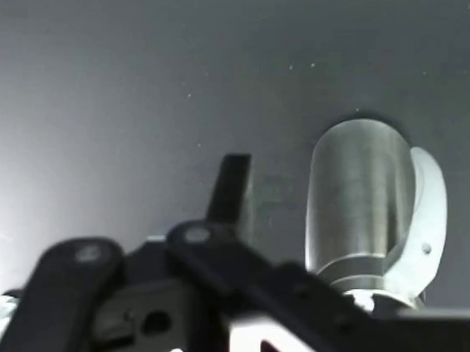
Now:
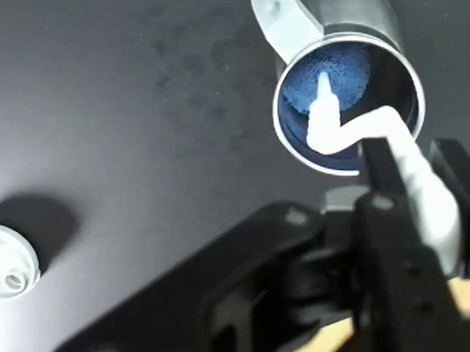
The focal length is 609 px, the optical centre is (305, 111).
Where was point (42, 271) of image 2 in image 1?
hidden
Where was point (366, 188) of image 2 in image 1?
on the gripper
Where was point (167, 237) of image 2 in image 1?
hidden
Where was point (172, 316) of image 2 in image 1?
on the gripper
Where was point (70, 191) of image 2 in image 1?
hidden
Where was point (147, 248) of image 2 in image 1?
hidden
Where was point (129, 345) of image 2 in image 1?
on the gripper
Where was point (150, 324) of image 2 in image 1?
on the gripper
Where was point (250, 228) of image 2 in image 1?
on the gripper
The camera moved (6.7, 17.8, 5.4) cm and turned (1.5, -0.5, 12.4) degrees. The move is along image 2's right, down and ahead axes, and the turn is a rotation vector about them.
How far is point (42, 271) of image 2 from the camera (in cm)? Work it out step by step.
Same point in image 1: hidden, so can't triangulate
Depth by eye: about 66.0 cm
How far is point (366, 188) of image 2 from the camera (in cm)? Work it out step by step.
Same point in image 1: it moves with the camera, so can't triangulate
Depth by eye: about 14.4 cm
